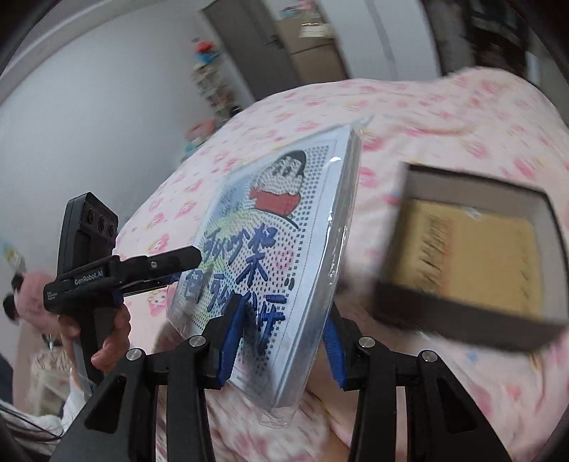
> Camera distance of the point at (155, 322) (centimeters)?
39.0
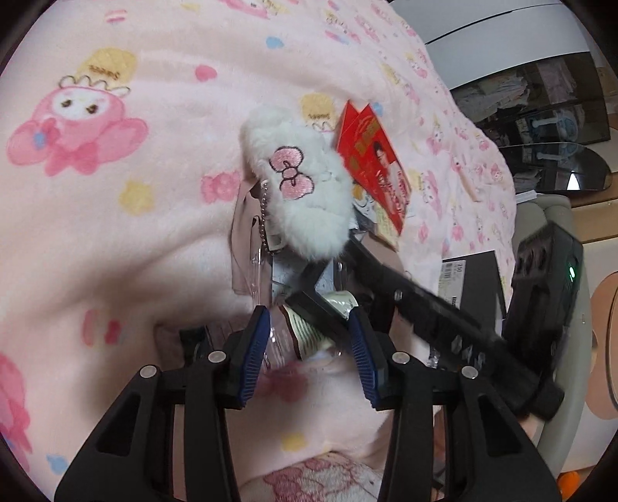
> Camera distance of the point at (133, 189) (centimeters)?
9.2
